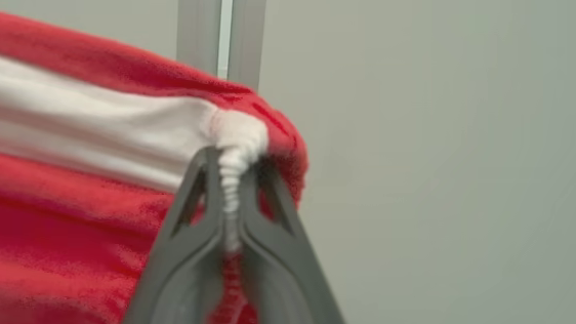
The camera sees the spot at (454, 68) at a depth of 40.5 cm.
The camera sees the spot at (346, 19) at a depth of 41.1 cm.
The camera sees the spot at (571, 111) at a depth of 40.9 cm.
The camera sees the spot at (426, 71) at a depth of 40.9 cm.
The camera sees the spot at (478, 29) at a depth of 39.5 cm.
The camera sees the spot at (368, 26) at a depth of 40.9 cm.
